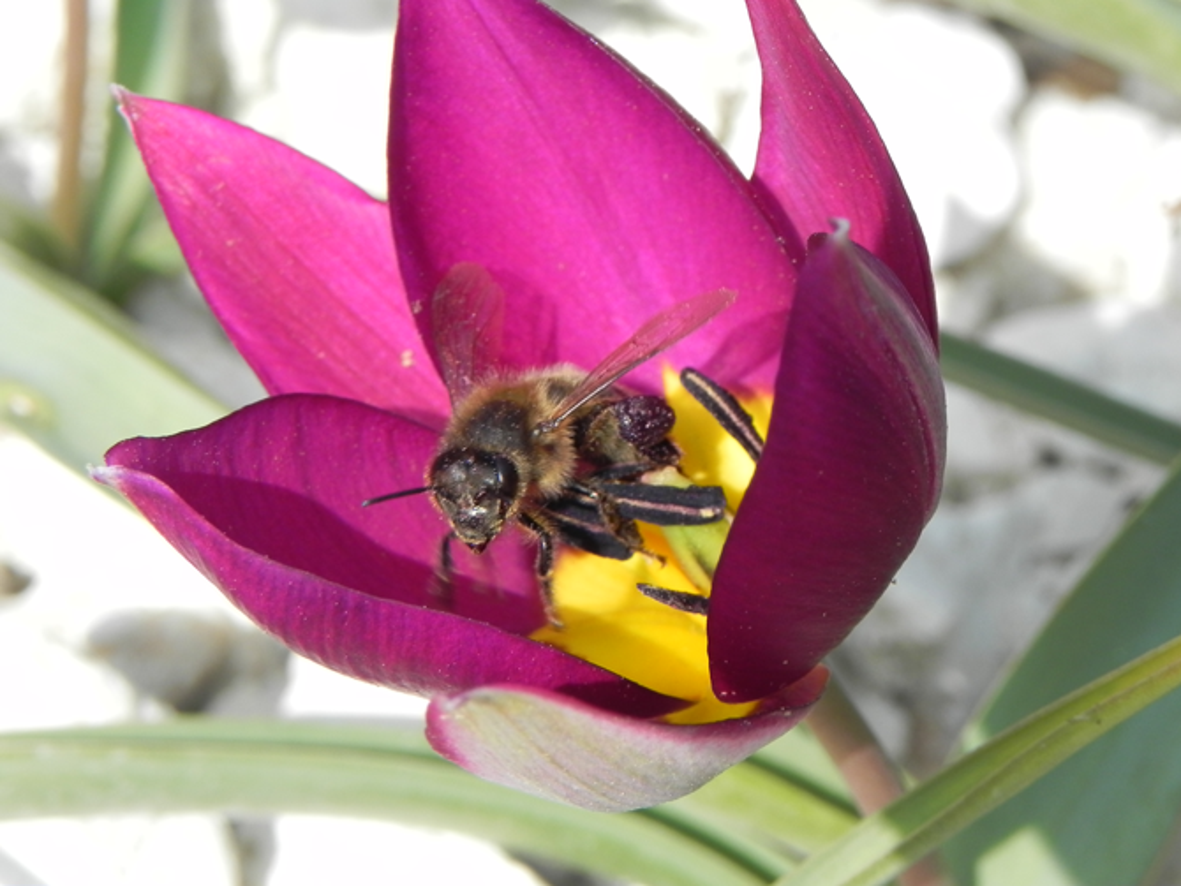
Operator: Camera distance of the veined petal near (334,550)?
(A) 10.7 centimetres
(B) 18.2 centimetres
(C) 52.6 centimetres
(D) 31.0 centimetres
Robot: A
